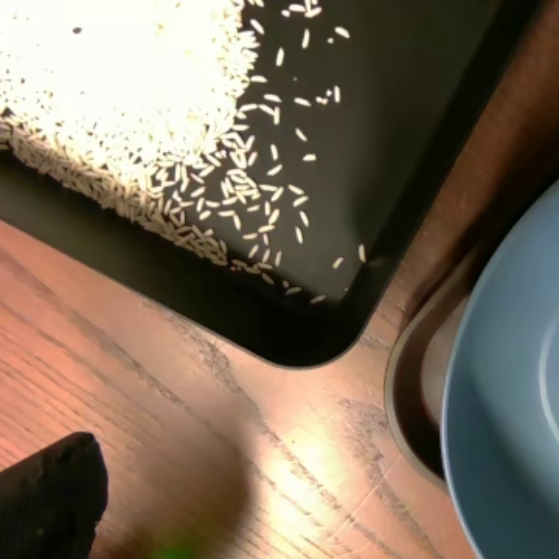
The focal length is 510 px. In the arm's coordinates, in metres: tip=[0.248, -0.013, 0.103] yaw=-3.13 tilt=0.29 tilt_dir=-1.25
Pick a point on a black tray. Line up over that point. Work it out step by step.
Black tray: pixel (418, 67)
Going straight down, the gripper lands at: (356, 338)
Offset right in the picture ≈ 0.020 m
Offset up in the picture ≈ 0.095 m
Picture right, in the arm's axes = (cos(yaw), sin(yaw)) = (cos(-3.13), sin(-3.13)) = (-1.000, -0.012)
Picture up, in the arm's axes = (-sin(yaw), cos(yaw)) = (0.012, -1.000)
Move = offset right × picture right + offset up × picture up = 0.020 × (-1.000, -0.012) + 0.095 × (0.012, -1.000) = (-0.019, -0.095) m
New position = tip + move = (0.248, -0.013) + (-0.019, -0.095) = (0.229, -0.108) m
Length of the move = √((-0.019)² + (-0.095)²) = 0.097 m
Already lined up (within 0.02 m)? 0.097 ≥ 0.02, so no
